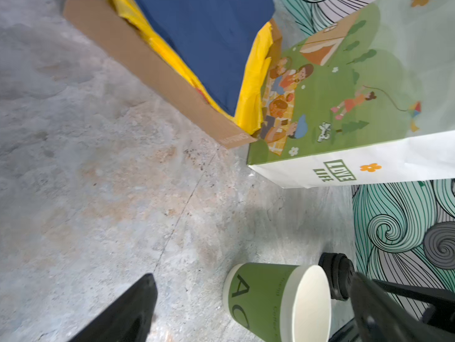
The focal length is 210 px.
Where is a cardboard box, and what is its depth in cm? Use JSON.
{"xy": [90, 14], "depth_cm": 16.5}
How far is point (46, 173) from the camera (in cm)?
15.8
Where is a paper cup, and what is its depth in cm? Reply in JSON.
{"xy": [275, 297], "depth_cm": 20.8}
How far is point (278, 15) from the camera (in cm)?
48.4
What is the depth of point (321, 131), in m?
0.271
